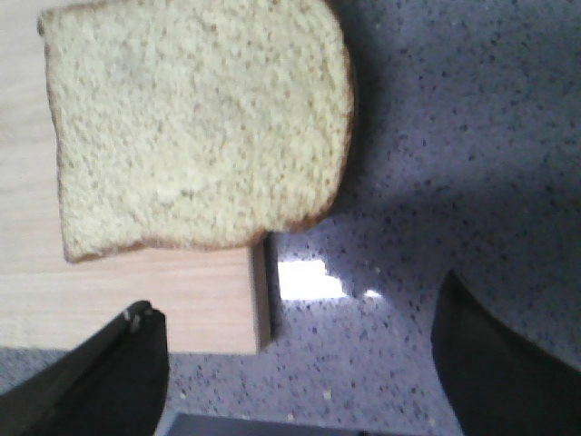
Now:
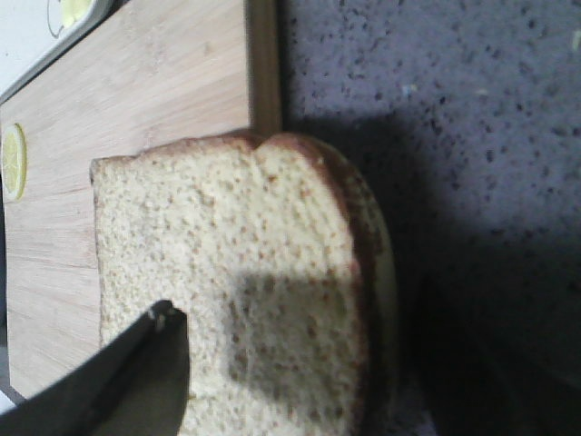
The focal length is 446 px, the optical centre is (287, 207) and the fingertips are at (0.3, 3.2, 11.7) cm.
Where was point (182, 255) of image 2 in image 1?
[181, 76]
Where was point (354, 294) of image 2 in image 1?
[344, 69]
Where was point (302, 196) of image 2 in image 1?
[303, 11]
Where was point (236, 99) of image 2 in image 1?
out of view
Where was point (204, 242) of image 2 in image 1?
[208, 60]
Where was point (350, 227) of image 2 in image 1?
[341, 26]
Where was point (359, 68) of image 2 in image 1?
out of view
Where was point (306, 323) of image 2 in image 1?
[306, 99]
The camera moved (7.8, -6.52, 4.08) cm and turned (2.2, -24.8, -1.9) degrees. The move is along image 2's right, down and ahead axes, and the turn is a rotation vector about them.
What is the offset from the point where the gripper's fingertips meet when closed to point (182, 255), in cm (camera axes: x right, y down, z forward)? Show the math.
Match in image 1: (181, 76)
Lens distortion: small
Corrected for the turn = (181, 76) rotated by (-2.2, 24.8, 1.9) degrees = (381, 95)
Parallax in x = 381 − 182 = 199 px
Pixels from centre = 381 − 287 = 94 px
Depth = (focal length × move right − pixels from centre × move ahead) ÷ parallax = (446 × 7.8 − 94 × 4.08) ÷ 199 = (3478.8 − 383.52) ÷ 199 = 3095.28 ÷ 199 = 15.6 cm
Right of the camera = (x − centre x) × depth ÷ focal length = (182 − 287) × 15.6 ÷ 446 = -3.7 cm
Down from the camera = (y − centre y) × depth ÷ focal length = (255 − 207) × 15.6 ÷ 446 = 1.7 cm
Offset = (right, down, depth) − fingertips = (-3.7, 1.7, 15.6) − (0.3, 3.2, 11.7) = (-4.0, -1.5, 3.9) cm
Between the fingers? no
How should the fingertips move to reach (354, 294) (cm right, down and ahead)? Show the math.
Match in image 1: (344, 69)
Lens distortion: small
Corrected for the turn = (344, 69) rotated by (-2.2, 24.8, 1.9) degrees = (570, 72)
Parallax in y = 72 − 294 = -222 px
Pixels from centre = 72 − 207 = -135 px
Depth = (focal length × move down − pixels from centre × move ahead) ÷ parallax = (446 × (-6.52) − (-135) × 4.08) ÷ (-222) = (-2907.92 − (-550.8)) ÷ (-222) = -2357.12 ÷ (-222) = 10.6 cm
Right of the camera = (x − centre x) × depth ÷ focal length = (354 − 287) × 10.6 ÷ 446 = 1.6 cm
Down from the camera = (y − centre y) × depth ÷ focal length = (294 − 207) × 10.6 ÷ 446 = 2.1 cm
Offset = (right, down, depth) − fingertips = (1.6, 2.1, 10.6) − (0.3, 3.2, 11.7) = (1.3, -1.1, -1.1) cm
Between the fingers? maybe
